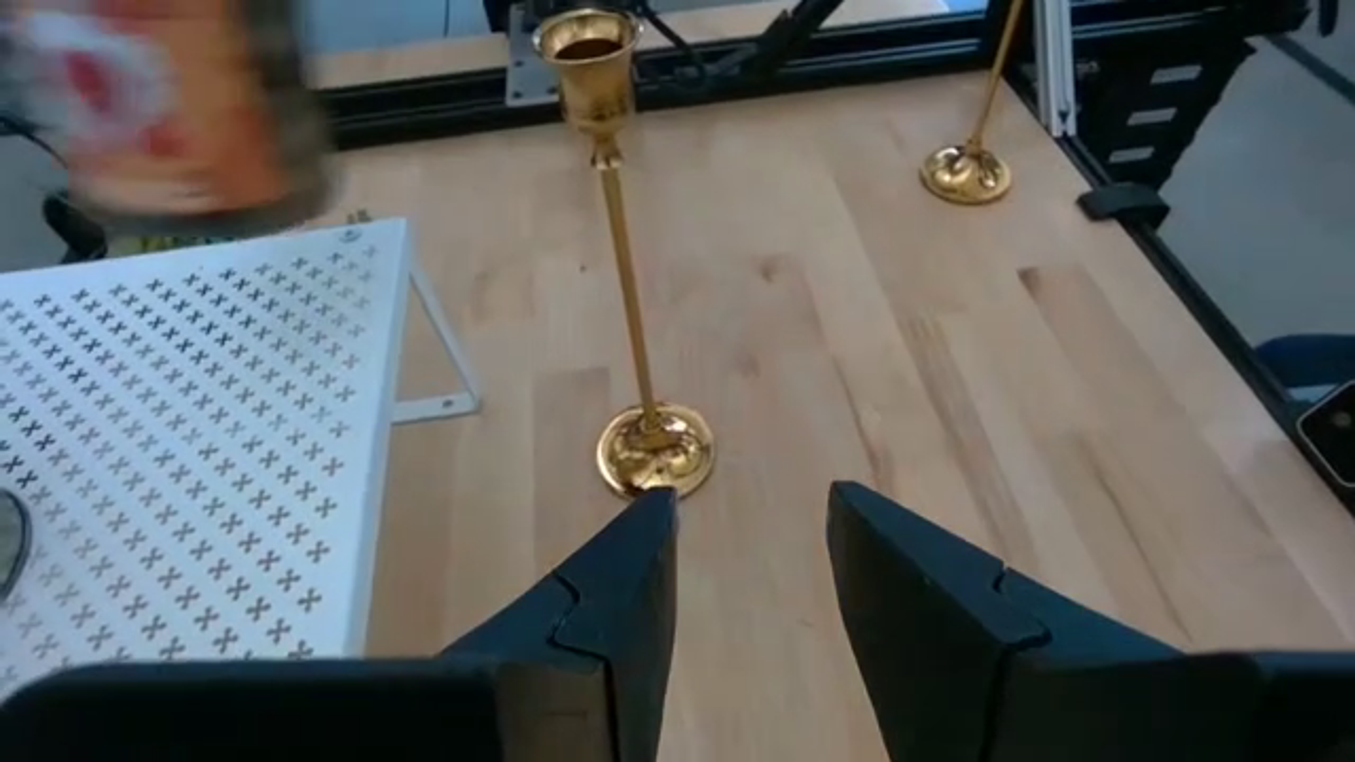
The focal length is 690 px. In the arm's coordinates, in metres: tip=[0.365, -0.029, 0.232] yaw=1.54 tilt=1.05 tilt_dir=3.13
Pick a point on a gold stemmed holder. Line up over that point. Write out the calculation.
Gold stemmed holder: pixel (657, 445)
Spot straight below the gripper: below the picture
Gap right in the picture ≈ -0.034 m
Gap up in the picture ≈ 0.162 m
Picture right, in the arm's axes = (cos(yaw), sin(yaw)) = (cos(1.54), sin(1.54)) = (0.031, 1.000)
Picture up, in the arm's axes = (-sin(yaw), cos(yaw)) = (-1.000, 0.031)
Move = gap right * picture right + gap up * picture up = -0.034 * (0.031, 1.000) + 0.162 * (-1.000, 0.031) = (-0.163, -0.029) m
Goal = tip + move = (0.365, -0.029) + (-0.163, -0.029) = (0.202, -0.058) m
Length of the move = sqrt((-0.163)^2 + (-0.029)^2) = 0.166 m
Lined up before the move (within 0.02 m)? 0.166 >= 0.02, so no
